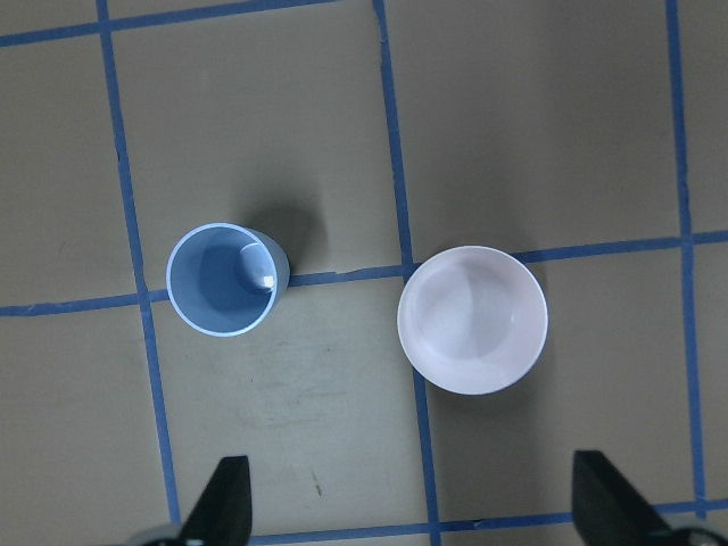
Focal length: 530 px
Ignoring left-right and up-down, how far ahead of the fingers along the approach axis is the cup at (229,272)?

Approx. 0.309 m

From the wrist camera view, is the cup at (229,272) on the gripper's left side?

Yes

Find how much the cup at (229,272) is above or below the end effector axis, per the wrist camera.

Up 0.025 m

